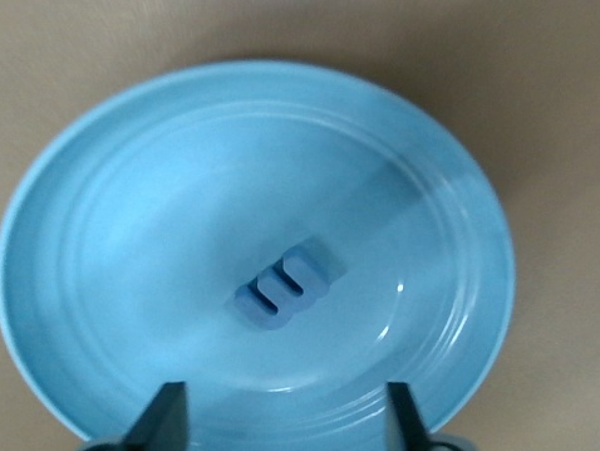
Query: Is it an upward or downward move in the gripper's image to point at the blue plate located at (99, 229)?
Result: up
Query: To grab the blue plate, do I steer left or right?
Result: left
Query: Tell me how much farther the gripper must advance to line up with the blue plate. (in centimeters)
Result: 2.6
